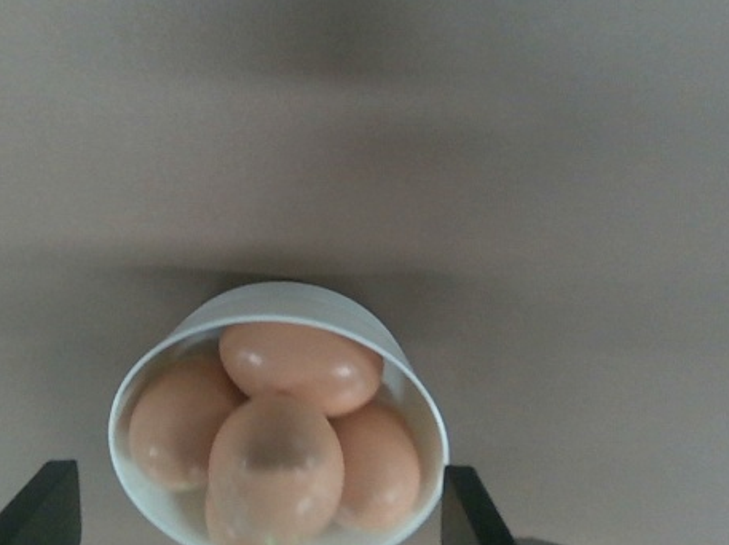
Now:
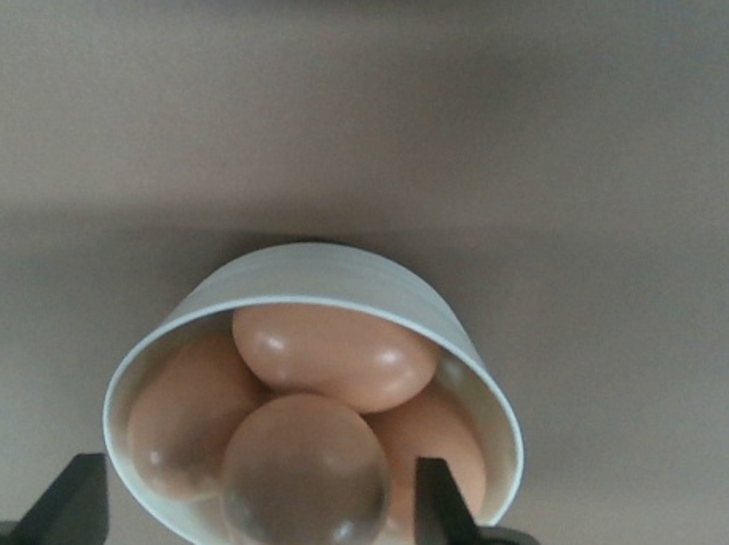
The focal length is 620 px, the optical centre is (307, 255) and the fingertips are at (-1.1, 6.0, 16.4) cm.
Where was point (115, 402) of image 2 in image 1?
[120, 406]
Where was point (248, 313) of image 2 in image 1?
[233, 331]
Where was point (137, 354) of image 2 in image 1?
[141, 366]
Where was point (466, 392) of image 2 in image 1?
[406, 406]
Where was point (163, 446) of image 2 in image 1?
[159, 442]
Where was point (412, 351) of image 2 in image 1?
[364, 366]
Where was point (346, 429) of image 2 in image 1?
[311, 422]
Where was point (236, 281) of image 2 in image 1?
[224, 308]
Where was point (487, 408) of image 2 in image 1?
[422, 419]
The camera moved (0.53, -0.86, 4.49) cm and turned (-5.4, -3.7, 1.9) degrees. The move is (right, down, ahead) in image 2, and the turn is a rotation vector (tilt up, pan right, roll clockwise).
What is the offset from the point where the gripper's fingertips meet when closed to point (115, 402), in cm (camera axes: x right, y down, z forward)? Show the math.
In image 1: (120, 406)
Lens distortion: small
With the camera's turn undone = (120, 406) rotated by (5.4, 3.7, -1.9) degrees = (170, 349)
Shift in x = 170 - 115 = 55 px
Pixels from centre = 170 - 307 = -137 px
Depth = (focal length * move right - pixels from centre * move ahead) / shift = (620 * 0.53 - (-137) * 4.49) / 55 = (328.6 - (-615.13)) / 55 = 943.73 / 55 = 17.2 cm
Right of the camera = (x - centre x) * depth / focal length = (115 - 307) * 17.2 / 620 = -5.3 cm
Down from the camera = (y - centre y) * depth / focal length = (402 - 255) * 17.2 / 620 = 4.1 cm
Offset = (right, down, depth) - fingertips = (-5.3, 4.1, 17.2) - (-1.1, 6.0, 16.4) = (-4.2, -1.9, 0.8) cm
If I closed now, would that point be between the fingertips? no
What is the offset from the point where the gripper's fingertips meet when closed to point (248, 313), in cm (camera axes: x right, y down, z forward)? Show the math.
In image 1: (233, 331)
Lens distortion: small
With the camera's turn undone = (233, 331) rotated by (5.4, 3.7, -1.9) degrees = (275, 274)
Shift in y = 274 - 313 = -39 px
Pixels from centre = 274 - 255 = 19 px
Depth = (focal length * move down - pixels from centre * move ahead) / shift = (620 * (-0.86) - 19 * 4.49) / (-39) = (-533.2 - 85.31) / (-39) = -618.51 / (-39) = 15.9 cm
Right of the camera = (x - centre x) * depth / focal length = (248 - 307) * 15.9 / 620 = -1.5 cm
Down from the camera = (y - centre y) * depth / focal length = (313 - 255) * 15.9 / 620 = 1.5 cm
Offset = (right, down, depth) - fingertips = (-1.5, 1.5, 15.9) - (-1.1, 6.0, 16.4) = (-0.4, -4.5, -0.5) cm
If I closed now, would that point be between the fingertips? no
